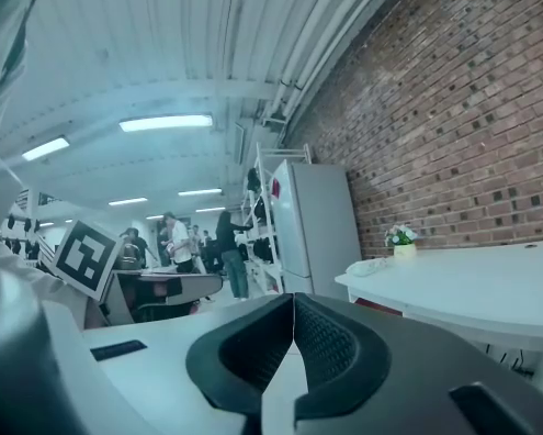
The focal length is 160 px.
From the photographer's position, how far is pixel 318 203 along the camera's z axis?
1.17 metres

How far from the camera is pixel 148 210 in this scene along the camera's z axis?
15.098ft

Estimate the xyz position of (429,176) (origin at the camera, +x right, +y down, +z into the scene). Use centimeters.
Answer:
(87.2, -22.7, 65.7)

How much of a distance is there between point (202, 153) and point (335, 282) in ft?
10.95

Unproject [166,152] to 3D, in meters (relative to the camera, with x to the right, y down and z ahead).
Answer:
(-2.129, -1.255, 2.971)

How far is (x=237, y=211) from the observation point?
4736mm

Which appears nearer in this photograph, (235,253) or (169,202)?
(235,253)

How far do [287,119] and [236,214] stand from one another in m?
3.23

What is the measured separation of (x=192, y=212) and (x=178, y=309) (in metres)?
4.92

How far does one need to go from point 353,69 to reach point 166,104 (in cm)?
238.9

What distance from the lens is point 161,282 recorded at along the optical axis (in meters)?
0.17

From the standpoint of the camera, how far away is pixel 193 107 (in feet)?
6.69

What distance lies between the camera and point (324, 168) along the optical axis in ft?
4.00

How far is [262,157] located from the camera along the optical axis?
5.486 ft

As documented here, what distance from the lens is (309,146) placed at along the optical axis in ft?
6.19

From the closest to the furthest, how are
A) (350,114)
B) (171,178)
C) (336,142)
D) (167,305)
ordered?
(167,305) < (350,114) < (336,142) < (171,178)

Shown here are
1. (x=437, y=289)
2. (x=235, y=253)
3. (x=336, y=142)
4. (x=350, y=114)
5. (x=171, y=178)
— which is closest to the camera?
(x=437, y=289)

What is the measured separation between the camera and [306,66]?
3.897 feet

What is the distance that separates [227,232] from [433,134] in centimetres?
265.8

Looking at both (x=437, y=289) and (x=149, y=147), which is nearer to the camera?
(x=437, y=289)

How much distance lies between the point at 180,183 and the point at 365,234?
469.7cm

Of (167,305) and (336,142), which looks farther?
(336,142)

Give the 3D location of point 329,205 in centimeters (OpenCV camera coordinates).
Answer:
(43.5, -8.5, 118.8)
